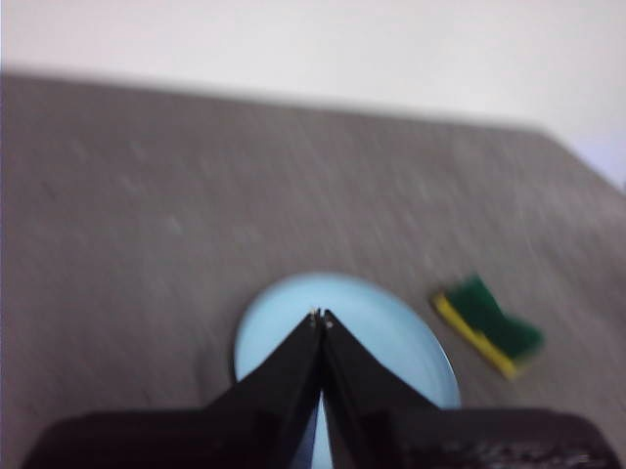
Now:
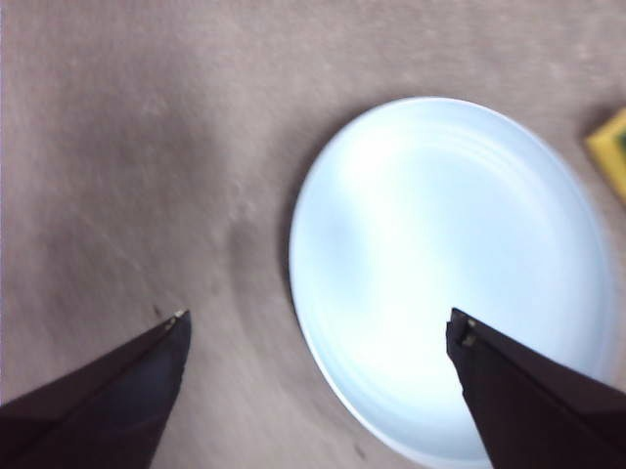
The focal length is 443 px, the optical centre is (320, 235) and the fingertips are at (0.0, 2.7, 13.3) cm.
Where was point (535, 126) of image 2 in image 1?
[397, 292]
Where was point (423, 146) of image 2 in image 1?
[321, 300]
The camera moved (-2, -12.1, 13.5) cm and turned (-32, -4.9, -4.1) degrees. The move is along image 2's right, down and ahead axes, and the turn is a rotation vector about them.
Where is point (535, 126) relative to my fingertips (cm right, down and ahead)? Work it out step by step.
Same point in image 1: (397, 292)
Lens distortion: small
Without the rotation = (397, 292) rotated by (32, 4.9, 4.1) degrees = (451, 38)
Parallax in y = 38 - 126 = -88 px
Pixels from centre = 38 - 235 = -197 px
Depth = (focal length · move down - pixels from centre · move ahead) / parallax = (443 · (-12.1) - (-197) · 13.5) / (-88) = (-5360.3 - (-2659.5)) / (-88) = -2700.8 / (-88) = 30.7 cm
Right of the camera = (x - centre x) · depth / focal length = (535 - 320) · 30.7 / 443 = 14.9 cm
Down from the camera = (y - centre y) · depth / focal length = (126 - 235) · 30.7 / 443 = -7.6 cm
Offset = (right, down, depth) - fingertips = (14.9, -7.6, 30.7) - (0.0, 2.7, 13.3) = (14.9, -10.3, 17.4) cm
Is that point where the fingertips would close? no
